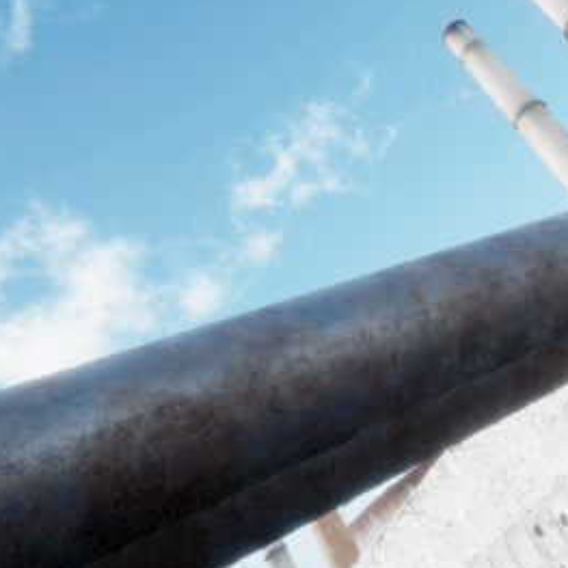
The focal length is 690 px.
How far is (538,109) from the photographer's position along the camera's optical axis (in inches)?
1527

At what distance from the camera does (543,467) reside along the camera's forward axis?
16993 millimetres

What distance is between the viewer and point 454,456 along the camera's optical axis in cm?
2061

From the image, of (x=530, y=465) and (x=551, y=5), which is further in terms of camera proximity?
(x=551, y=5)

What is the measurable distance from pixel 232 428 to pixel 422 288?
2.94ft

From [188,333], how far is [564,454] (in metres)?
15.8

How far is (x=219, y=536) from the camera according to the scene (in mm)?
3142

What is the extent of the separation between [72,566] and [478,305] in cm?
160

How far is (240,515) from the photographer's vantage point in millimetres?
3173

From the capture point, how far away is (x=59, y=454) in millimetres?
2172

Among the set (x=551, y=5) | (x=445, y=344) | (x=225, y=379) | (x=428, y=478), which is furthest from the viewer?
(x=551, y=5)

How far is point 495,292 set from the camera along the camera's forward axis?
9.13 ft

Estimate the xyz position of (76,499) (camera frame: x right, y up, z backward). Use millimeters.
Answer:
(-533, -576, -2173)

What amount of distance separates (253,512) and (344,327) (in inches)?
42.8

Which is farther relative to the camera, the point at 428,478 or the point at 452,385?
the point at 428,478

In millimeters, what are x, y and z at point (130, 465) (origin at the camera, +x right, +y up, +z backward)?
(-407, -505, -2223)

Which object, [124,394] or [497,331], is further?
[497,331]

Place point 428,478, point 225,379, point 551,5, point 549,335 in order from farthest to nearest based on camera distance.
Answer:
point 551,5
point 428,478
point 549,335
point 225,379

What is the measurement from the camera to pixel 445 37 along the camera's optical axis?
43642 millimetres

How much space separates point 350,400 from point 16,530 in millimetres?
1024

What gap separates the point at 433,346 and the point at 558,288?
717 millimetres

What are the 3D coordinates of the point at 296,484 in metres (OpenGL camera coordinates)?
(0.09, -0.87, -3.27)

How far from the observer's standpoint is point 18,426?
219 cm
